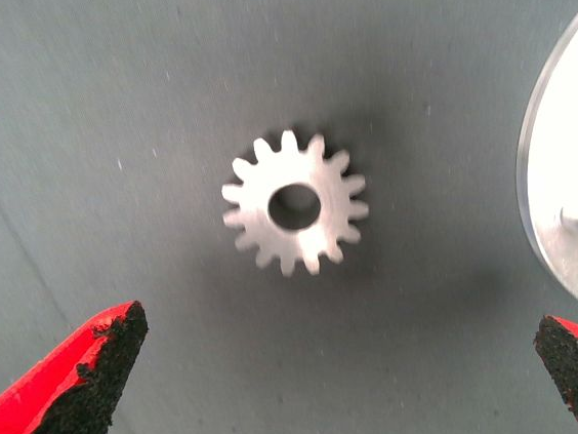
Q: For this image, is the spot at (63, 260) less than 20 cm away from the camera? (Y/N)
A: Y
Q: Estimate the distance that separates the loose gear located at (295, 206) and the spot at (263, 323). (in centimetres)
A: 4.8 cm
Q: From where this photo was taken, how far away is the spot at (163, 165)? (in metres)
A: 0.135 m
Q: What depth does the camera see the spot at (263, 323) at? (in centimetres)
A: 15.1 cm
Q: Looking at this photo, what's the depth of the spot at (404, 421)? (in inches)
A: 6.4 in
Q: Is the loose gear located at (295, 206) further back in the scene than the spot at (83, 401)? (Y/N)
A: Y
